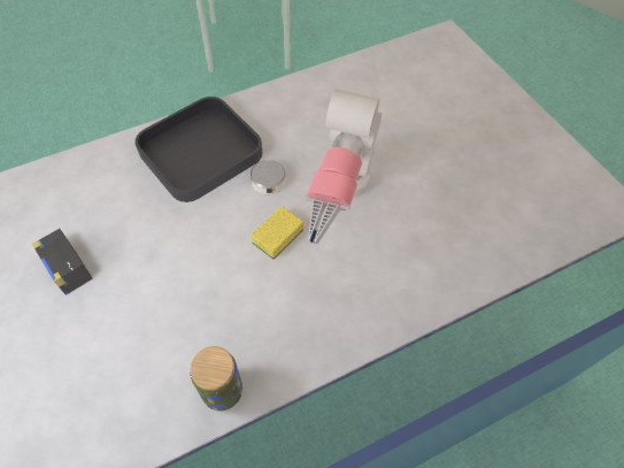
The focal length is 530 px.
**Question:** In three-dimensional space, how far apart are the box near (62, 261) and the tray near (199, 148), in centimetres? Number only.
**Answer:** 44

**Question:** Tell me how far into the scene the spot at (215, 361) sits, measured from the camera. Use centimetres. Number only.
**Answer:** 91

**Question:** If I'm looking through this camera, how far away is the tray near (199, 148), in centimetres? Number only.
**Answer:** 133

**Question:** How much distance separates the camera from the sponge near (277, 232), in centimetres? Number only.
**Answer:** 117

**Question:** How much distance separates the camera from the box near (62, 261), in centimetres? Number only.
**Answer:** 108

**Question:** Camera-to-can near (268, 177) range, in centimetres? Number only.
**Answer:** 125

